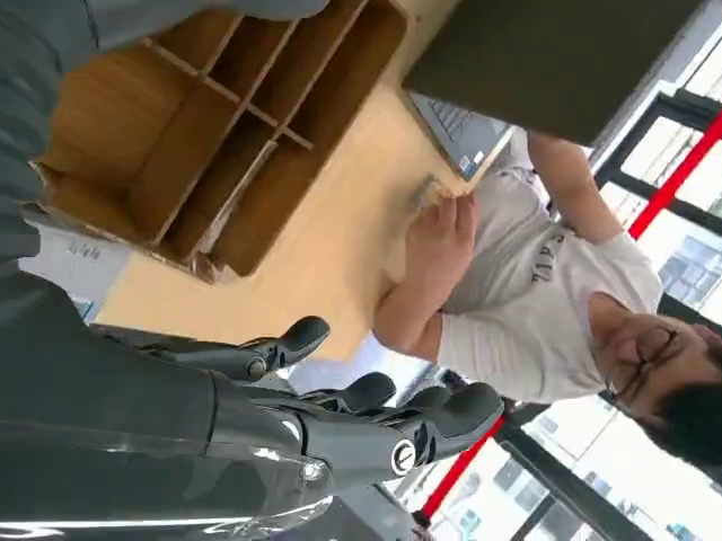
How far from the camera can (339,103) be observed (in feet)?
1.015

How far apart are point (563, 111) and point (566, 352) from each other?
61.3 centimetres

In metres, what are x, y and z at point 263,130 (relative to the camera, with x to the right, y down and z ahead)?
(-0.059, -0.085, 0.299)

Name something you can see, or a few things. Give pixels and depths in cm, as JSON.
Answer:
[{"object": "tray", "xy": [150, 125], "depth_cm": 31.7}]

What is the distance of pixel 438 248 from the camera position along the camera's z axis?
2.274ft

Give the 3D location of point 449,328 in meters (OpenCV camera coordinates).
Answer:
(0.158, 0.104, 0.869)

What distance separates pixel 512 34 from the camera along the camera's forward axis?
0.440 m

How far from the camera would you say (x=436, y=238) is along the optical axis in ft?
2.260

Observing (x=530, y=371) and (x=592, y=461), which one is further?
(x=592, y=461)

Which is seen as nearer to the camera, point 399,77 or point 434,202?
point 399,77

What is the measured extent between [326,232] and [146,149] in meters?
0.292

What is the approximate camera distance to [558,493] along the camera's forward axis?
130.11 inches

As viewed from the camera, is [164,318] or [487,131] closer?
[164,318]

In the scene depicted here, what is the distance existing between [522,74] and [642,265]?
709 mm

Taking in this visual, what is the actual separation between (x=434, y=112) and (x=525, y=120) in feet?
0.731

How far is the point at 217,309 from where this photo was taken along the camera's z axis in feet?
1.745

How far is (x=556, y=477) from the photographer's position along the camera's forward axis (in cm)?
334.7

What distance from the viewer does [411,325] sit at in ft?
2.600
